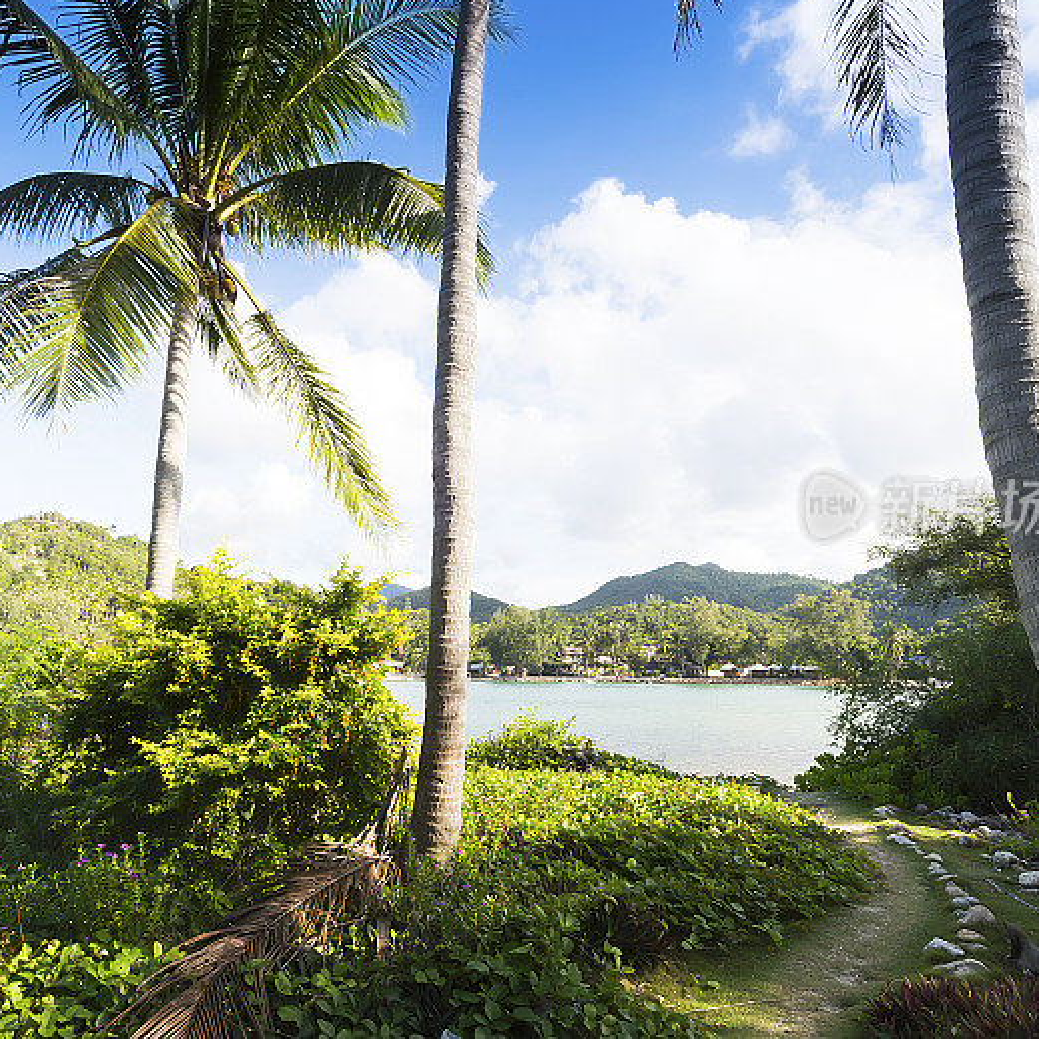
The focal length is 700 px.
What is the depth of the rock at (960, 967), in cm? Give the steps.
Edge pixels: (932, 970), (985, 964)
True size ≈ 27.8 cm
Size in the image = √((985 - 932)² + (970 - 964)²) = 53 px
Depth = focal length × true size / size in the image = 700 × 27.8 / 53 = 367.2 cm
